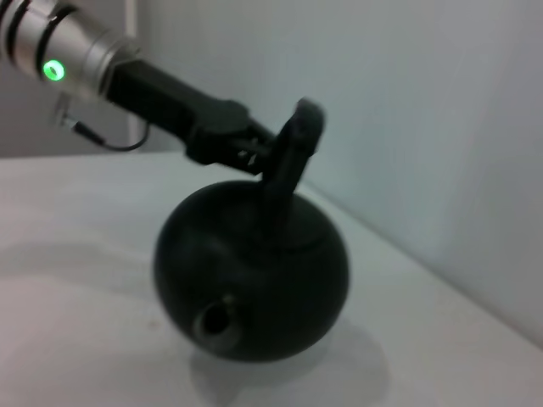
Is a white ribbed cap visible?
no

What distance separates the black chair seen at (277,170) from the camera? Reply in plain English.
This photo doesn't show any black chair.

